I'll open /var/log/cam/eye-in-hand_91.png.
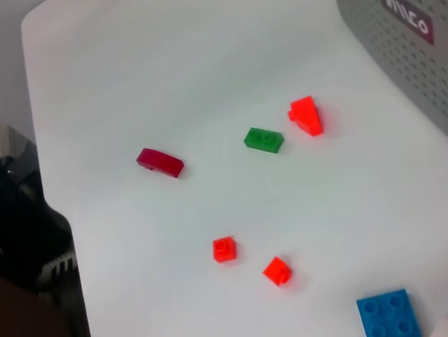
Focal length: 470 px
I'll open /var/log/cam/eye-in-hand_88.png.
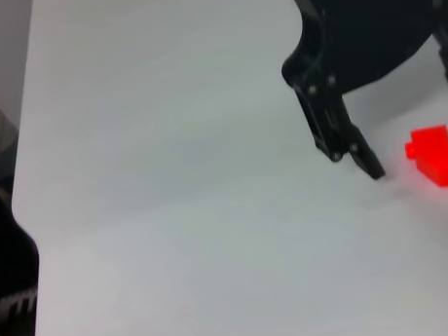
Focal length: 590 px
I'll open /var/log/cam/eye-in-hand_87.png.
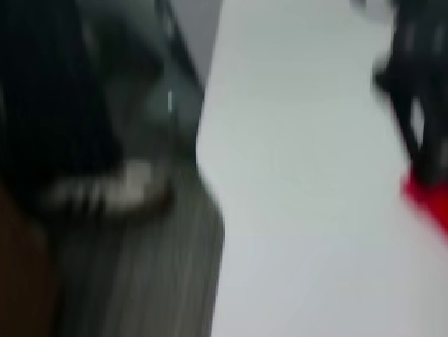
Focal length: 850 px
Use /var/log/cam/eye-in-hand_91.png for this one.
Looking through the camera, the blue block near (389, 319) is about two hundred eighty-six millimetres away.
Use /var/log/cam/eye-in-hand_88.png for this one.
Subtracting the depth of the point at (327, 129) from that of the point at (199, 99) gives one hundred thirty-six millimetres.
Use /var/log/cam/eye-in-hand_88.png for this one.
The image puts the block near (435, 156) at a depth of three hundred five millimetres.
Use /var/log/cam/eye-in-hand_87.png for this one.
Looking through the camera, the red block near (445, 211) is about three hundred ninety-eight millimetres away.
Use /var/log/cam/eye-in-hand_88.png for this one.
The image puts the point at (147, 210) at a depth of three hundred seventy-four millimetres.
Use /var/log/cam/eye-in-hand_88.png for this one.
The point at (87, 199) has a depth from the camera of four hundred millimetres.
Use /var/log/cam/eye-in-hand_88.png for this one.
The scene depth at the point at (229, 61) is four hundred forty-eight millimetres.
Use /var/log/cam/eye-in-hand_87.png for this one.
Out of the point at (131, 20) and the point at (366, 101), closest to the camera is the point at (366, 101).
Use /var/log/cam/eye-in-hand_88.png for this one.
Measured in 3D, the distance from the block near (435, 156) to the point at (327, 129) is sixty-one millimetres.
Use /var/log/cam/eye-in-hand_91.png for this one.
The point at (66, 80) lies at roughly five hundred ninety-six millimetres from the camera.
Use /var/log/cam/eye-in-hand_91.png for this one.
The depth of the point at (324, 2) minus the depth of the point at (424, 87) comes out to one hundred fifty-two millimetres.
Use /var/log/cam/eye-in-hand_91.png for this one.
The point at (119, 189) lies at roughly four hundred fifty-six millimetres from the camera.
